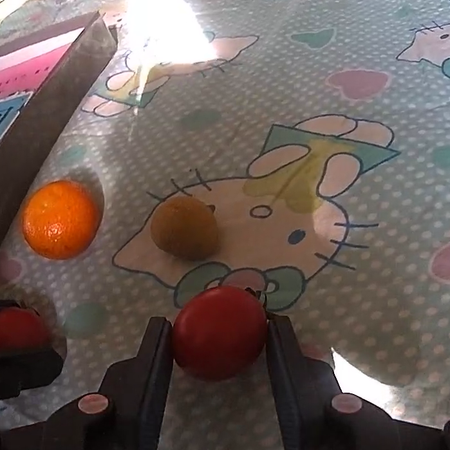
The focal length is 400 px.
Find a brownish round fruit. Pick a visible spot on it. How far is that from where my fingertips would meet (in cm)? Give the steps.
Where the fingertips would meet: pixel (225, 335), depth ≈ 12.9 cm
Brownish round fruit: pixel (185, 228), depth ≈ 15.9 cm
Forward = object depth - fingertip depth = 15.9 - 12.9 = 3.0 cm
Right of the fingertips ≈ -1.6 cm
Down from the fingertips ≈ -3.6 cm
Distance = √(forward² + right² + down²) = √(3.0² + (-1.6)² + (-3.6)²) = 5.0 cm
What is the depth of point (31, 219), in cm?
17.3
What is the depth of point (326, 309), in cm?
13.3
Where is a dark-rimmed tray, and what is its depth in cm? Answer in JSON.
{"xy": [46, 124], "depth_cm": 24.1}
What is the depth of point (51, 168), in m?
0.23
